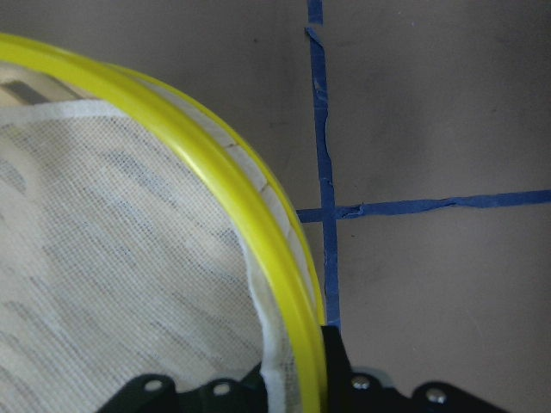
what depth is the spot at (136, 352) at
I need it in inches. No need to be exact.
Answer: 6 in, roughly.
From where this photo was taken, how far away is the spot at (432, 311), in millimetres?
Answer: It's 307 mm away.
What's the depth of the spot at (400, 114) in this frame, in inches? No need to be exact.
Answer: The camera is 11 in from the spot at (400, 114).
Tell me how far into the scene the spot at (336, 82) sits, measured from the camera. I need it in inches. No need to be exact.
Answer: That's 11 in.
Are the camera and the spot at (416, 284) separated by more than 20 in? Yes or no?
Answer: No
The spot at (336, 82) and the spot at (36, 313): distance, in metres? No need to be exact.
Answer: Around 0.23 m.
